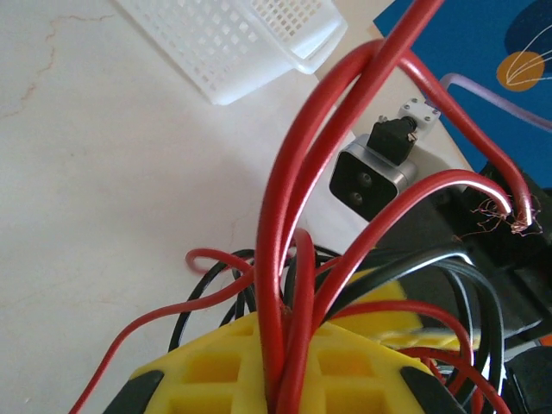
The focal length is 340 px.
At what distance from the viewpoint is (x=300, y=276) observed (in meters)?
0.06

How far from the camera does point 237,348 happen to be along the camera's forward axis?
7.2 cm

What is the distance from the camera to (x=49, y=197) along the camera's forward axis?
0.620 ft

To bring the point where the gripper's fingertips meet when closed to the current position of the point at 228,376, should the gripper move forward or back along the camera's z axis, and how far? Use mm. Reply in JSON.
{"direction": "back", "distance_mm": 24}

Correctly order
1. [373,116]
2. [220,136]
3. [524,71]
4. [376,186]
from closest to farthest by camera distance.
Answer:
[376,186], [220,136], [524,71], [373,116]

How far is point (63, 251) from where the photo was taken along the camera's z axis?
0.591 ft

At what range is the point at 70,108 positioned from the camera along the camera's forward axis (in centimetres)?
22.6

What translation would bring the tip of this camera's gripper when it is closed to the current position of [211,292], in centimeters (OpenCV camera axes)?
(-4.6, 2.5, 14.1)

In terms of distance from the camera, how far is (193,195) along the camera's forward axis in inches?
10.54

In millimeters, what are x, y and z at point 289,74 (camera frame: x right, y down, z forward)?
(20, -210, 540)

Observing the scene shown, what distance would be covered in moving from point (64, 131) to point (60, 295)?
0.11 meters

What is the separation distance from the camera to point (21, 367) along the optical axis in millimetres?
145

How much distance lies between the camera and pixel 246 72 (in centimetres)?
29.8

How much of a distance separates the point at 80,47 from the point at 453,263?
0.964 feet

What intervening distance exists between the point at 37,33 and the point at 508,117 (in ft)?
2.09

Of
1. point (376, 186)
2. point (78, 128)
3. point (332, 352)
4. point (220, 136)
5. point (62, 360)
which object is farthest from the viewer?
point (220, 136)

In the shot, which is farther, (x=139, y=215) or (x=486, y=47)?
(x=486, y=47)

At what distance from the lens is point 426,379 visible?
60 mm

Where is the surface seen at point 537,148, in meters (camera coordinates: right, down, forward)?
(0.422, -0.093, 0.543)

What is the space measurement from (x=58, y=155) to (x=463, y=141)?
0.61 m

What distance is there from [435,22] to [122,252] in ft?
2.06

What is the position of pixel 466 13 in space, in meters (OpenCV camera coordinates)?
(0.313, -0.319, 0.554)

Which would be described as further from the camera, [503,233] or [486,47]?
[486,47]

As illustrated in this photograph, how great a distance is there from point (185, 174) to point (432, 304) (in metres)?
0.21

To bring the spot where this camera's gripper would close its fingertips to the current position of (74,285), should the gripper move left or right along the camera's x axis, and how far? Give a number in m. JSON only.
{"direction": "left", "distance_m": 0.107}

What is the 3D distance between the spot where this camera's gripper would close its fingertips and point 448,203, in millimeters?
100

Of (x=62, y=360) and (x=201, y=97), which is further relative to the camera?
(x=201, y=97)
